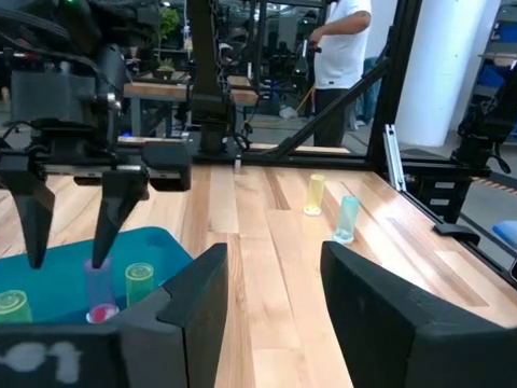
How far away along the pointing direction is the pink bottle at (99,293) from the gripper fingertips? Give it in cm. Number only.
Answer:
14.1
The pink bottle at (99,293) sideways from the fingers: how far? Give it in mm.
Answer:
131 left
